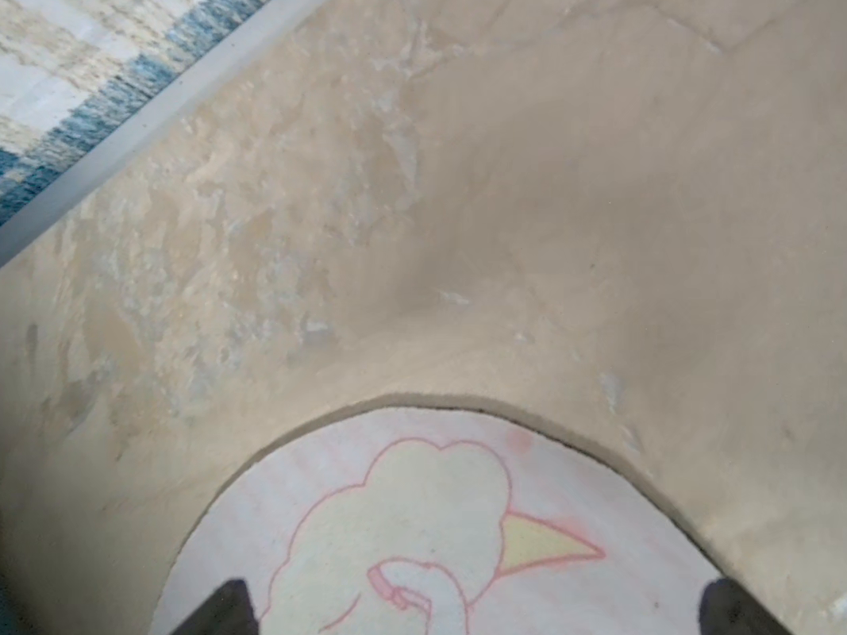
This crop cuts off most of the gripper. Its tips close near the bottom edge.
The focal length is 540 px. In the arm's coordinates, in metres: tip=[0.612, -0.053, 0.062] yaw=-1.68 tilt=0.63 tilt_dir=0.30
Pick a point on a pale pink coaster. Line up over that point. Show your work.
Pale pink coaster: pixel (474, 584)
Spot straight below the gripper: (527, 547)
Gap right in the image ≈ -0.014 m
Gap up in the image ≈ -0.011 m
Image right, in the arm's axes = (cos(yaw), sin(yaw)) = (cos(-1.68), sin(-1.68)) = (-0.109, -0.994)
Image up, in the arm's axes = (-sin(yaw), cos(yaw)) = (0.994, -0.109)
Move = gap right × image right + gap up × image up = -0.014 × (-0.109, -0.994) + (-0.011) × (0.994, -0.109) = (-0.009, 0.015) m
New position = tip + move = (0.612, -0.053) + (-0.009, 0.015) = (0.603, -0.038) m
Distance to move = √((-0.009)² + 0.015²) = 0.017 m
Lined up already (within 0.02 m)? 0.017 < 0.02, so yes
